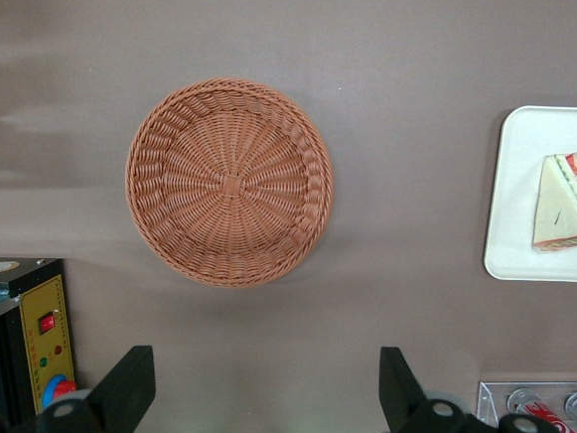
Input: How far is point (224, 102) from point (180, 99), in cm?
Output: 6.1
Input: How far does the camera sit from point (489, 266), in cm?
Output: 60.1
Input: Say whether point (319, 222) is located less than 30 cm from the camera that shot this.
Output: No
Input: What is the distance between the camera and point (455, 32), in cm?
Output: 55.0
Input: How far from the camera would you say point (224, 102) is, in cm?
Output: 55.0
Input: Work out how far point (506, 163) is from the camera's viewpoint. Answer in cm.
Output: 57.7
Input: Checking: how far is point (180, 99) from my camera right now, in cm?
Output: 52.7
